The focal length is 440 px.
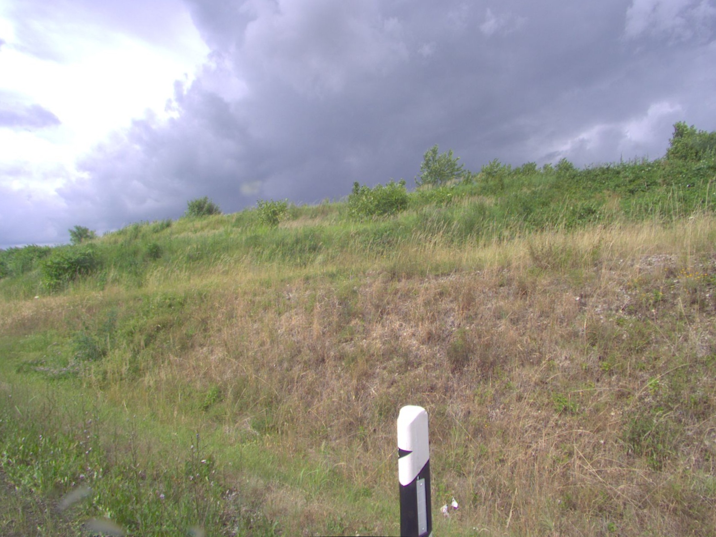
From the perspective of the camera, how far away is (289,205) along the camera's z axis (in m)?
26.5

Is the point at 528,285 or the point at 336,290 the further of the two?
the point at 336,290

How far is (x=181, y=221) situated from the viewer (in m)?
34.2

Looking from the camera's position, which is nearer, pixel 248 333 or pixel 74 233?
pixel 248 333

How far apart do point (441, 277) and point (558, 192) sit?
14213 millimetres

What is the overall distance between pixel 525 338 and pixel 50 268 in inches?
993

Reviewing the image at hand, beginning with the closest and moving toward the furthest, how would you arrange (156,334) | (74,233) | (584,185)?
1. (156,334)
2. (584,185)
3. (74,233)

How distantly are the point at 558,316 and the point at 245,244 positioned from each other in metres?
16.1

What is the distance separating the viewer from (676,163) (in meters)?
18.8

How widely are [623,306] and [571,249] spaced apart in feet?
5.60

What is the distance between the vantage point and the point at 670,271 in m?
5.72

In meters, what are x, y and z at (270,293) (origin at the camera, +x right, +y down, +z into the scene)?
(-1.79, 0.50, 8.95)

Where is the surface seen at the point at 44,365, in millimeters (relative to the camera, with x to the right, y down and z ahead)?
(-6172, 1842, 8573)

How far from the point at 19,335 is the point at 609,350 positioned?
1274 cm

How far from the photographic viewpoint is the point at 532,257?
7502 millimetres

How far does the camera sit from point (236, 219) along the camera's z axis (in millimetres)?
30237

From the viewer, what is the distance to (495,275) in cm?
688

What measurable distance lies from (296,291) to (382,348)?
2.88m

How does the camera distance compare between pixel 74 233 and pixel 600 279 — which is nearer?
pixel 600 279

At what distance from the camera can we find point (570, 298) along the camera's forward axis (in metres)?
5.91

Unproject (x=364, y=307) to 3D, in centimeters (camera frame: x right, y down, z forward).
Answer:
(10, 62, 727)

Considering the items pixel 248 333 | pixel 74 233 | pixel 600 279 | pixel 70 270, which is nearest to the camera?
pixel 600 279

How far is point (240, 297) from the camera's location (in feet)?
30.2
